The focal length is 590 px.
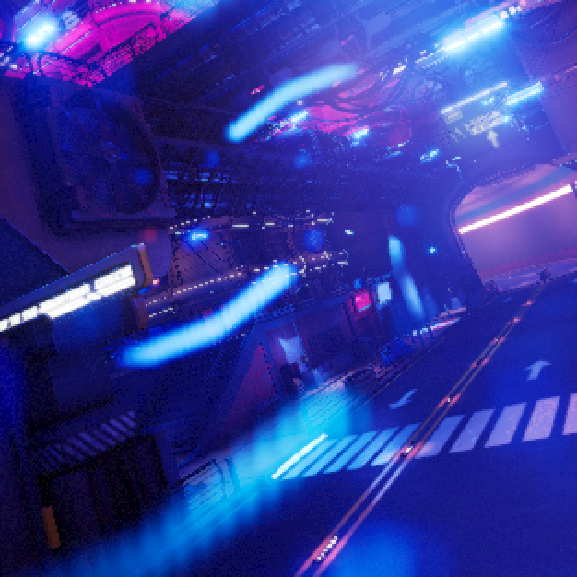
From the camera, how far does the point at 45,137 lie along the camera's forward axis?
47.5 feet

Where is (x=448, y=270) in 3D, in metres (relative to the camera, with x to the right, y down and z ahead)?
(15.47, -2.23, 58.94)

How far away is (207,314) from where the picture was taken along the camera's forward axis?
1756 inches

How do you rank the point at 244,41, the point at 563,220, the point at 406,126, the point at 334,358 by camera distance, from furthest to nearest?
the point at 563,220 > the point at 406,126 > the point at 334,358 > the point at 244,41

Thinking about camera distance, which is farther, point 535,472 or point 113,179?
point 113,179

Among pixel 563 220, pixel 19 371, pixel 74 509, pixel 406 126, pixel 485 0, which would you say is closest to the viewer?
pixel 74 509

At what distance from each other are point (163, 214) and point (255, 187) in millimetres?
10248

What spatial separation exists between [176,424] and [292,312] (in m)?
10.8

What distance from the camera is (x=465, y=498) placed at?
14597mm

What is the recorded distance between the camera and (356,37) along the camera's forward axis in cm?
2479

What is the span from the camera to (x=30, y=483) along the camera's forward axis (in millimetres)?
14441

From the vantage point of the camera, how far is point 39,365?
17.6 metres

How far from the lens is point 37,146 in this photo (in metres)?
14.7

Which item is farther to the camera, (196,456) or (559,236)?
(559,236)

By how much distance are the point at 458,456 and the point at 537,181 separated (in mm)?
65191

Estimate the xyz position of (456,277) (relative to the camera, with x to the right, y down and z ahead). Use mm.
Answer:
(16159, -1524, 59005)

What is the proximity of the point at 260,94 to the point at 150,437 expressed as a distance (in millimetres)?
16506

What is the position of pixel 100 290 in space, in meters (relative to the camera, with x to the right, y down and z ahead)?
(-4.08, -0.03, 12.68)

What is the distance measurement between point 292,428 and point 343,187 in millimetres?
16693

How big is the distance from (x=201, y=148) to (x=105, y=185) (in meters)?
7.46

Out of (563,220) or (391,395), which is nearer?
(391,395)

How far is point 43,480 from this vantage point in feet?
56.4

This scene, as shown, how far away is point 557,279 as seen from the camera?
57.0 m
